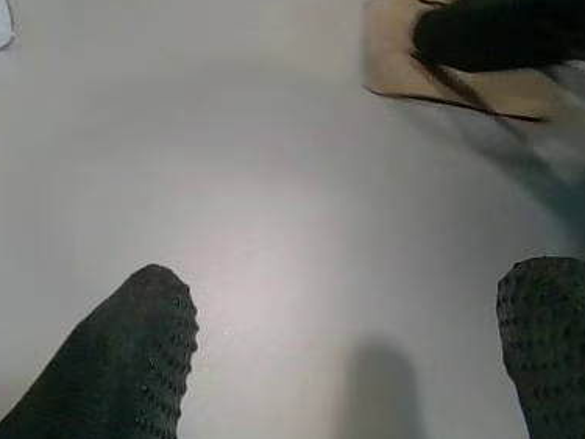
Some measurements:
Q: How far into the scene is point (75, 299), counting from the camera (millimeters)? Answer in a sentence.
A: Point (75, 299) lies at roughly 138 millimeters from the camera.
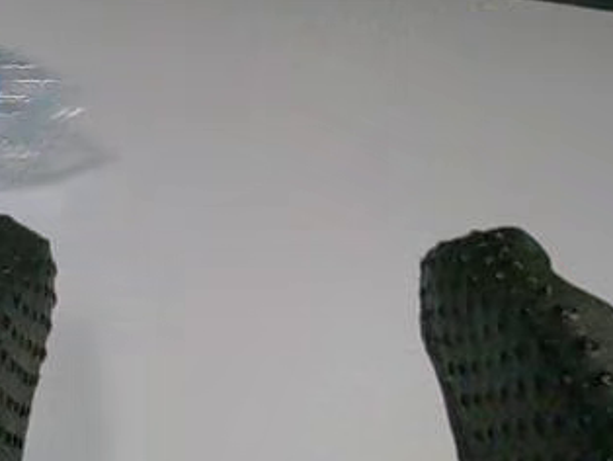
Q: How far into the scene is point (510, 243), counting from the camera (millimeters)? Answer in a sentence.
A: Point (510, 243) lies at roughly 95 millimeters from the camera.
